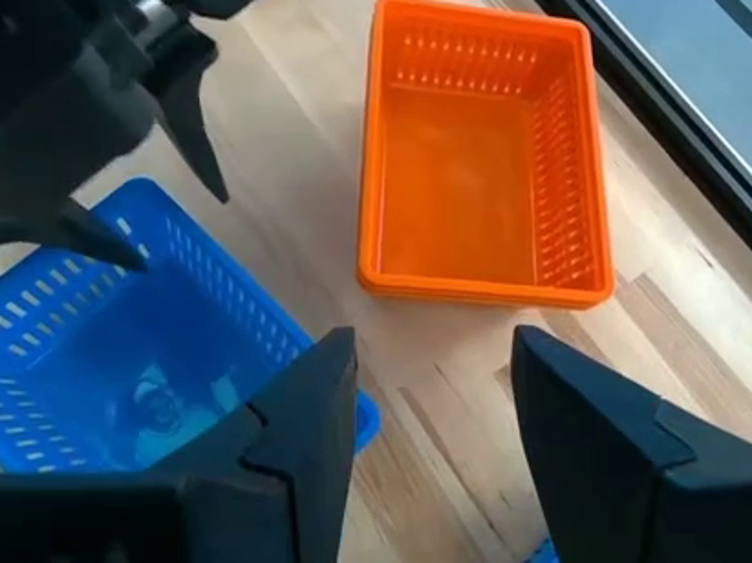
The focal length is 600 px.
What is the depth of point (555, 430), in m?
0.09
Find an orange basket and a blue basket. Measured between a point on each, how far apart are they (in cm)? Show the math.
Orange basket: pixel (485, 231), depth ≈ 33.6 cm
Blue basket: pixel (94, 359), depth ≈ 28.4 cm
Difference in the image plane ≈ 20.7 cm
Depth difference = 33.6 - 28.4 = 5.2 cm
Straight-line distance = √(difference in the image plane² + depth difference²) = √(20.7² + 5.2²) = 21.3 cm
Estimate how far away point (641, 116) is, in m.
0.38
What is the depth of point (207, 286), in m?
0.30
